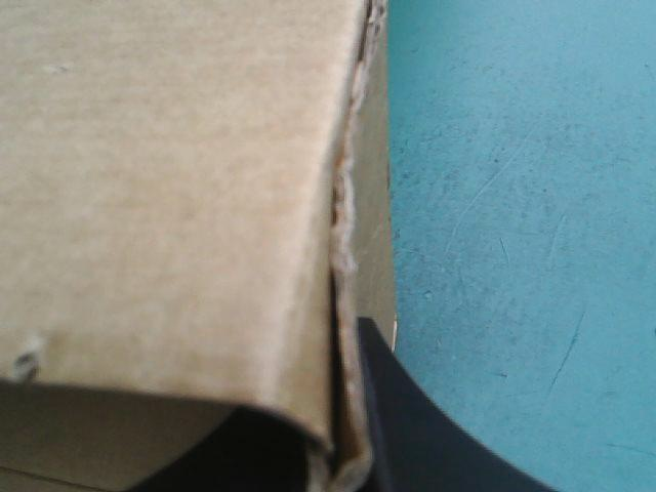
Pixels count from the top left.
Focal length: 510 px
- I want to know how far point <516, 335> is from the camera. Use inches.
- ~9.5 inches
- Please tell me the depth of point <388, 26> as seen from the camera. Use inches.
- ~14.1 inches
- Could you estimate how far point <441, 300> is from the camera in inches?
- ~10.0 inches
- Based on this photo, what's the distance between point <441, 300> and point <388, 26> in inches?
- ~8.1 inches
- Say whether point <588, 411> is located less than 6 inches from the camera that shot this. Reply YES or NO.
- NO
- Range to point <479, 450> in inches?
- ~2.7 inches
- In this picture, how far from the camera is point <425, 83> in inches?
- ~12.9 inches
